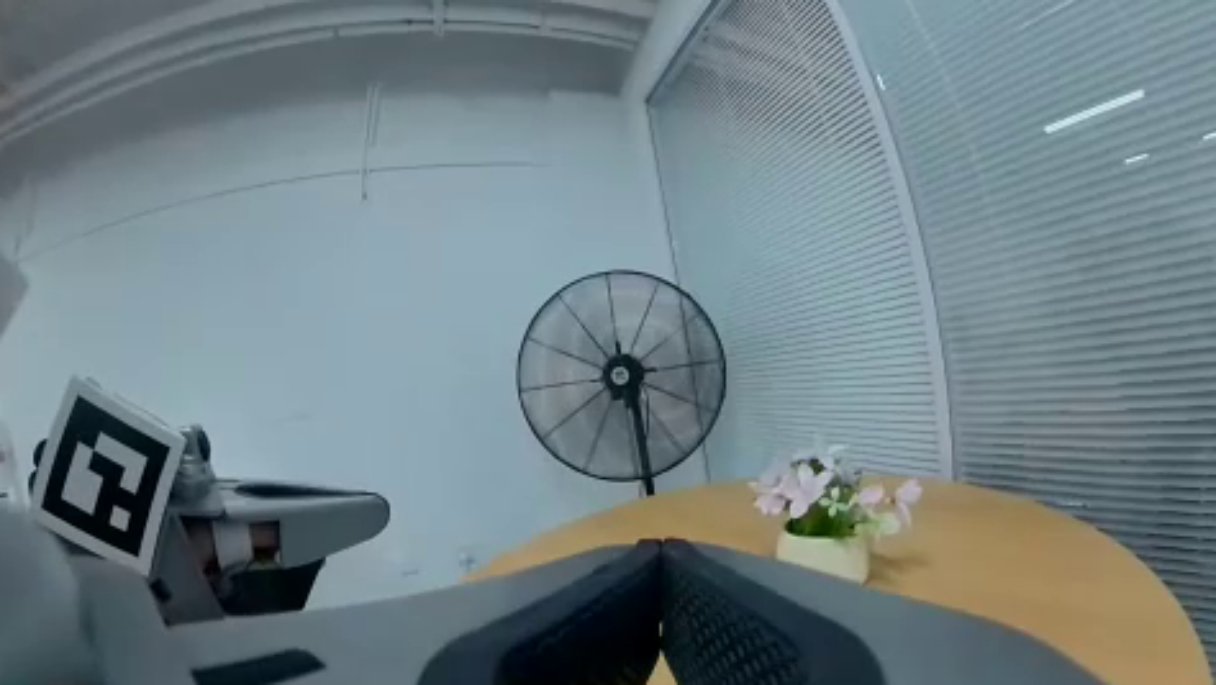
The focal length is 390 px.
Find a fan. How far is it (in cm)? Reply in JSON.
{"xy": [622, 378], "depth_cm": 145.3}
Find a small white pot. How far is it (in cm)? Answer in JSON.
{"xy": [845, 560], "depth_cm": 42.5}
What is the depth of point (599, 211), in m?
1.89
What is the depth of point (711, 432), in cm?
164.6
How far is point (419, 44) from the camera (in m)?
1.60
